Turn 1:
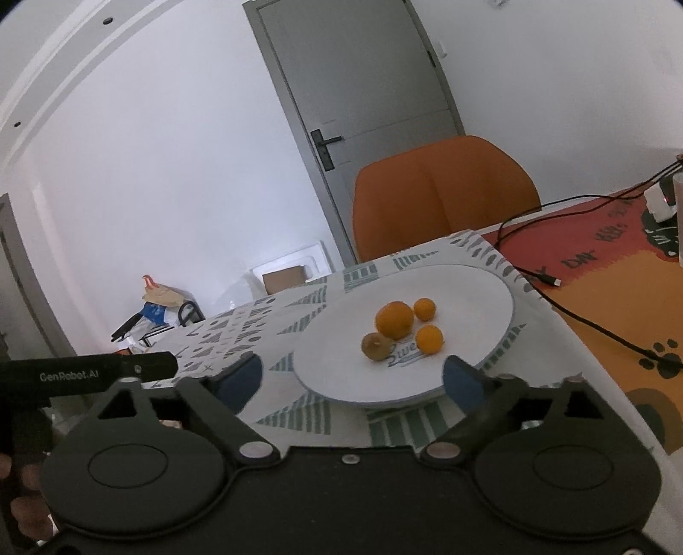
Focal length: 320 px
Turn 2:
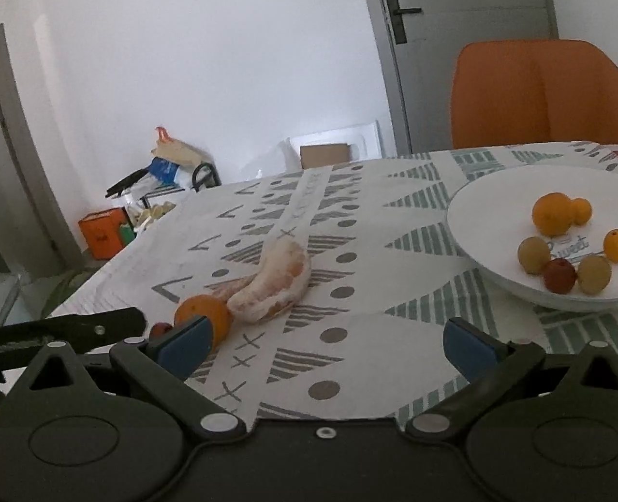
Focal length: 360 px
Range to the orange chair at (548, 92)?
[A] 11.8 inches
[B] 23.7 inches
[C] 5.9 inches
[B] 23.7 inches
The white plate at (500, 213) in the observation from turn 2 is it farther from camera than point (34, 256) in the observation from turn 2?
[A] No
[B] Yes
[A] No
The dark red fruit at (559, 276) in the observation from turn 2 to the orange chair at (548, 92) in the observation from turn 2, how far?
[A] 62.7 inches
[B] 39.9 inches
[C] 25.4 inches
[C] 25.4 inches
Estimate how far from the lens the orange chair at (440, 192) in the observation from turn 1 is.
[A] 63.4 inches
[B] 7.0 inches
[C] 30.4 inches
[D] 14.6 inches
[C] 30.4 inches
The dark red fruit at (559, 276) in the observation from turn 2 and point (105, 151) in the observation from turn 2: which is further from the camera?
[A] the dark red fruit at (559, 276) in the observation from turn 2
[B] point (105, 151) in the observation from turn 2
[B] point (105, 151) in the observation from turn 2
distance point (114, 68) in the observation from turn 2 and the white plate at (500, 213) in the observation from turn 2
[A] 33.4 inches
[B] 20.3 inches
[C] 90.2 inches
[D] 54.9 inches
[C] 90.2 inches
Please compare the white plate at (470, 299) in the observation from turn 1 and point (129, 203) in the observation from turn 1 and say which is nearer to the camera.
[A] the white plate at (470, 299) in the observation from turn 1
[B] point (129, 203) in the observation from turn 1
[A] the white plate at (470, 299) in the observation from turn 1
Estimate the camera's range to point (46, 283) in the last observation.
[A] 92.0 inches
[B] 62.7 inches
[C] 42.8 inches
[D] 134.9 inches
[A] 92.0 inches
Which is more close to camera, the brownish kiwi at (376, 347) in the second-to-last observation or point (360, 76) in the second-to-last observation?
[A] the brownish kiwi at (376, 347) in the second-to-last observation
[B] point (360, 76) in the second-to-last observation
[A] the brownish kiwi at (376, 347) in the second-to-last observation
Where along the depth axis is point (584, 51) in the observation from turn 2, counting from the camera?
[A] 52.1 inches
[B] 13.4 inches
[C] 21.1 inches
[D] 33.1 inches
[C] 21.1 inches
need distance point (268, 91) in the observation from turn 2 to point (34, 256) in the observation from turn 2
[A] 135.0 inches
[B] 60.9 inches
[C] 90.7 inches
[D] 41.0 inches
[C] 90.7 inches
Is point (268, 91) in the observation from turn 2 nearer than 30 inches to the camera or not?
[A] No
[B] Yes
[A] No
